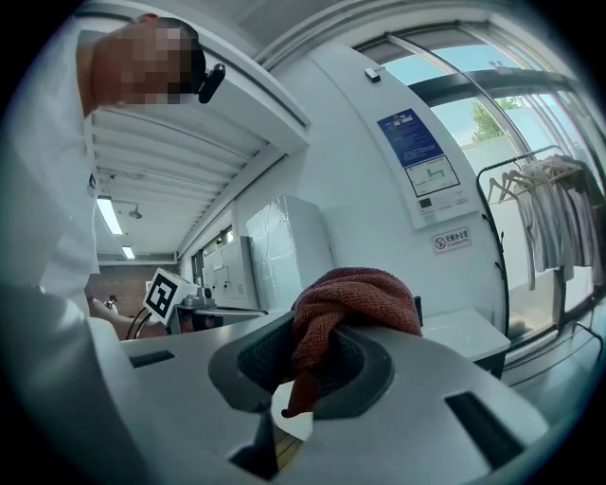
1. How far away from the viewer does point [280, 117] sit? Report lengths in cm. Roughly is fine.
It's 92 centimetres away.
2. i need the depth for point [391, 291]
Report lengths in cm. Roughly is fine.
8 centimetres, roughly.
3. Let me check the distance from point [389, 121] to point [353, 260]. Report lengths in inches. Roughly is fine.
About 42 inches.
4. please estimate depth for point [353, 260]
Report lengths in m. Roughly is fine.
Somewhere near 0.97 metres.
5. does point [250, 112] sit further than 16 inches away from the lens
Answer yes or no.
Yes
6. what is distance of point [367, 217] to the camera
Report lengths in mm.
931 millimetres or so.
